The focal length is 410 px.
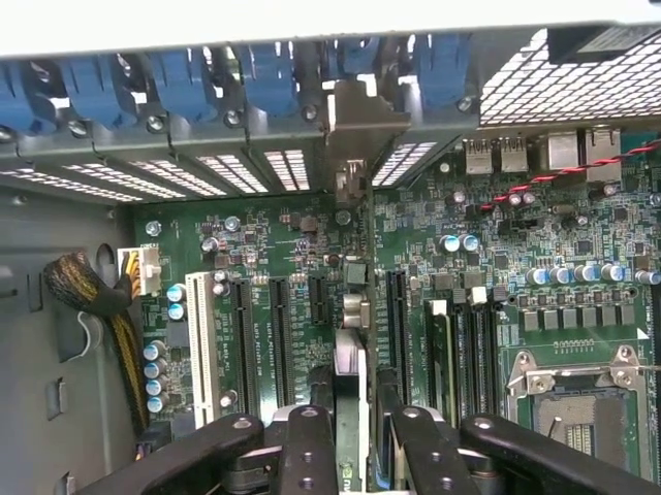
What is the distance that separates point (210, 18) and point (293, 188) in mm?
132

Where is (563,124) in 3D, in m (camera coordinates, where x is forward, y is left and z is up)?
(0.180, -0.105, 0.058)

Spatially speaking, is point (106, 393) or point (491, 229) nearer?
point (106, 393)

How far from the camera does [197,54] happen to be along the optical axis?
9.2 cm

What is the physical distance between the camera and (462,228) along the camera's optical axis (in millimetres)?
217

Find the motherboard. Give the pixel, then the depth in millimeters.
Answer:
[516, 237], 217 millimeters

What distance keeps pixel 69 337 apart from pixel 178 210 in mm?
80

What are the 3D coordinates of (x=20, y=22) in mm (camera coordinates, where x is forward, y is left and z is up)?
(65, 50, 37)

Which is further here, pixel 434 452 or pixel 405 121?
pixel 405 121

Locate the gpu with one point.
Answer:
(350, 362)

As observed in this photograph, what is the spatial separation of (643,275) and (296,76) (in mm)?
216

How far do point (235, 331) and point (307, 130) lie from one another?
13.6 centimetres

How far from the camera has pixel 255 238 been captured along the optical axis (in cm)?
21.5

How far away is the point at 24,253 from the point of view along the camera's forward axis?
144mm

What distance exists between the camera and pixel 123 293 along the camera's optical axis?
6.50 inches

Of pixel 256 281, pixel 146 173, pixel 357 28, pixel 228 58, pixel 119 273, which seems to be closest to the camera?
pixel 357 28

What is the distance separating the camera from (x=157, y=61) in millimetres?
91

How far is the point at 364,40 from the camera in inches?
3.70

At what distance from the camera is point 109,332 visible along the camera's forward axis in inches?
7.68
